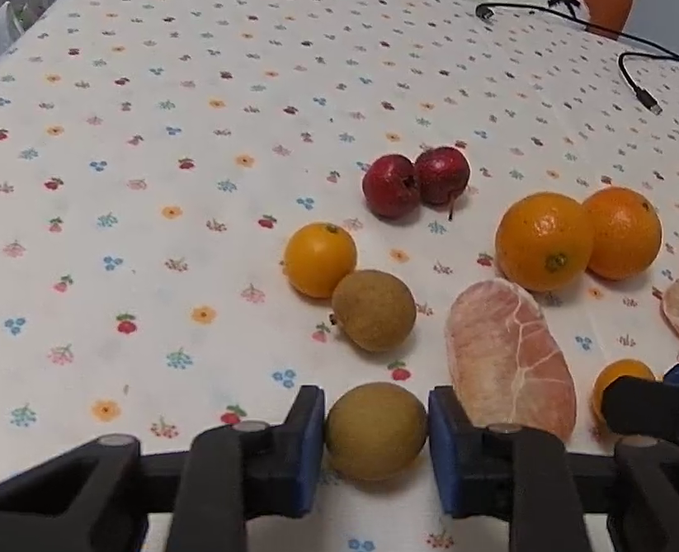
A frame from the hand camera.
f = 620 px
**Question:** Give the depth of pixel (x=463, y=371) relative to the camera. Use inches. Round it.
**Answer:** roughly 8 in

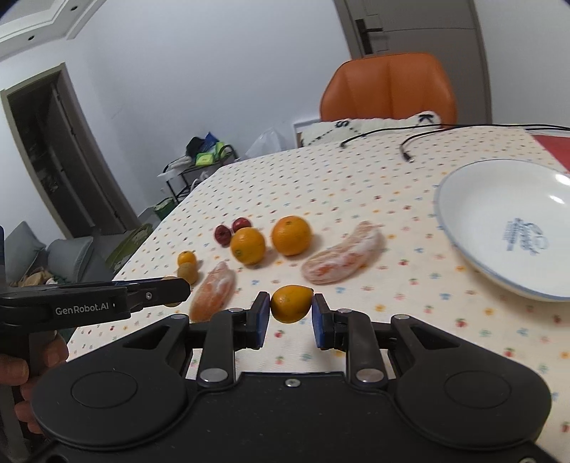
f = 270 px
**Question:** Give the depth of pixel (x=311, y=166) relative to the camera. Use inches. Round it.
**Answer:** roughly 18 in

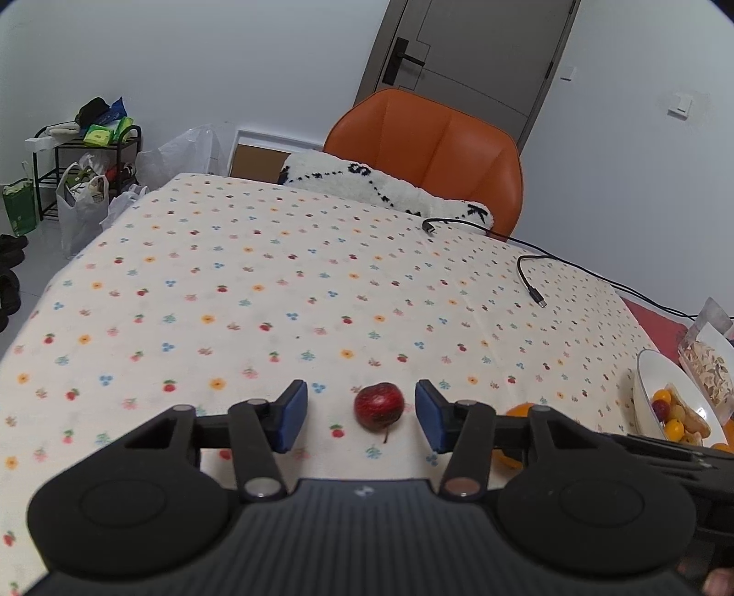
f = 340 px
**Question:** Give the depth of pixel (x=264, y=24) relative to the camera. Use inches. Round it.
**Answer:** roughly 41 in

